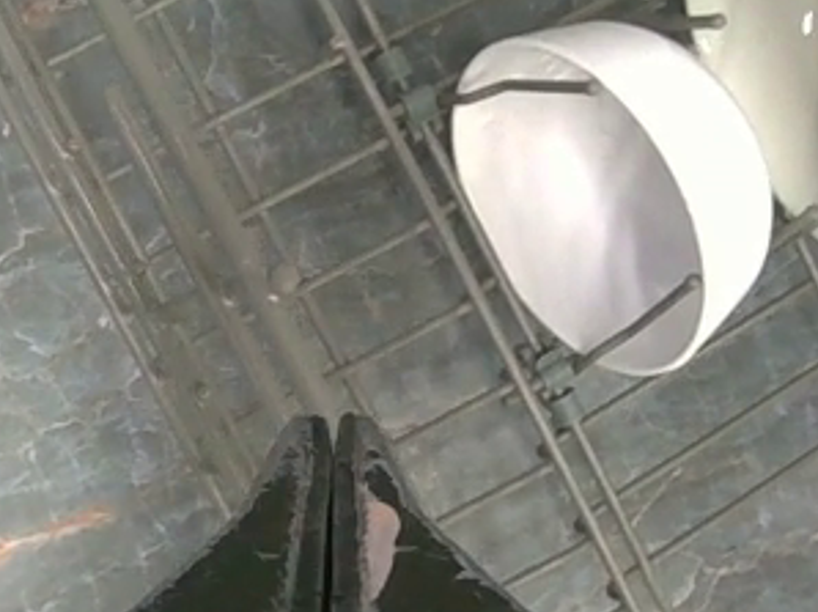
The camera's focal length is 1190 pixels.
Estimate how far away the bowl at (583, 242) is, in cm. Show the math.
Physical span ≈ 10.3 cm
Opposite edges: (542, 32), (699, 346)
Apparent span = √((699 − 542)² + (346 − 32)²) = 351 px
Distance from the camera = focal length × physical span / apparent span = 1190 × 10.3 / 351 = 34.9 cm
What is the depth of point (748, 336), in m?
0.456
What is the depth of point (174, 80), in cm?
40.8
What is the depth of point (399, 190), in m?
0.426
